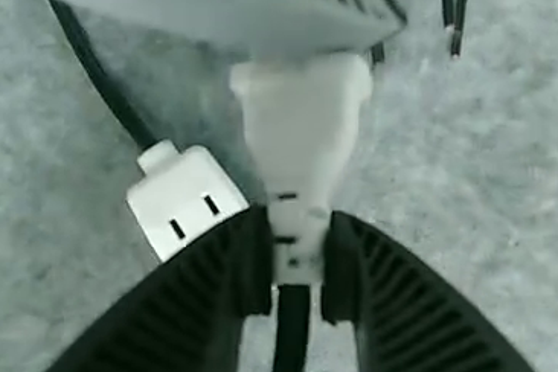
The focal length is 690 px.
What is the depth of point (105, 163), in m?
0.222
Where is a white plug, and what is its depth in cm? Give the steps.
Position in the image: (185, 195)
Opposite edges: (136, 218), (218, 165)
Span in pixels = sqrt((218 - 136)^2 + (218 - 165)^2) = 98 px
Physical span: about 2.8 cm
Distance = focal length * physical span / span in pixels = 690 * 2.8 / 98 = 19.7 cm
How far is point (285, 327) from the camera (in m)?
0.115
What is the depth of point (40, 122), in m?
0.222
